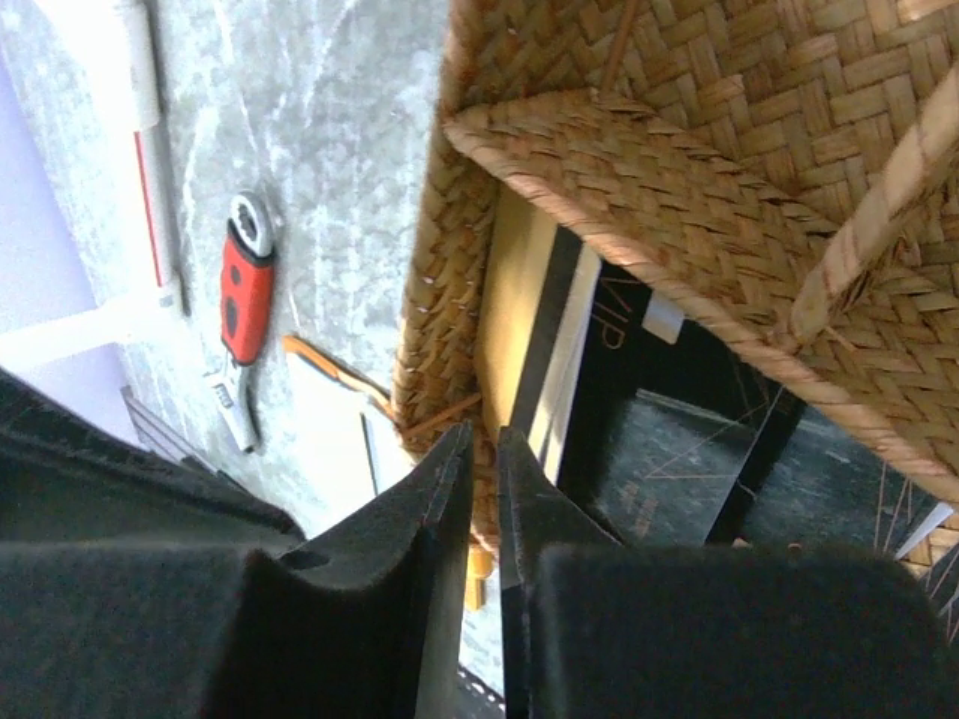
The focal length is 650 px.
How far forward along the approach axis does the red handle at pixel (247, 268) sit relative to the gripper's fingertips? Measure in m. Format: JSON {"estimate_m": 0.182}
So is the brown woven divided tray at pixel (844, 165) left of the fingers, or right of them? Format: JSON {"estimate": "right"}
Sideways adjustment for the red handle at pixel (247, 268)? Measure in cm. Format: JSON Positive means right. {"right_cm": -13.8}
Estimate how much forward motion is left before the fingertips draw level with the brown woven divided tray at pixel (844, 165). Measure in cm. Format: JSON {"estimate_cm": 3.8}
